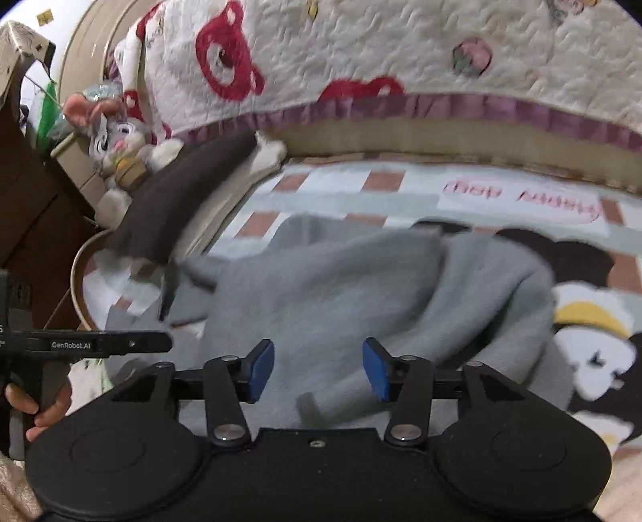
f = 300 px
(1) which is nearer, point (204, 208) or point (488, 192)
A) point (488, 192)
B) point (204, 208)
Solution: A)
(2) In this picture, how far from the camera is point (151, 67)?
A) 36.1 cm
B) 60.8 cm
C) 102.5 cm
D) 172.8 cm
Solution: B)
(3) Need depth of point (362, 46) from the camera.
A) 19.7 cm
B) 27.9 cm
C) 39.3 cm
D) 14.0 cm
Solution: C)
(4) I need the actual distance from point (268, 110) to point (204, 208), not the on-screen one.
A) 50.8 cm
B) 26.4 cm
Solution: B)
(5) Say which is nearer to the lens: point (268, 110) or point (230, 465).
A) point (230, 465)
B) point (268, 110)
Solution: A)
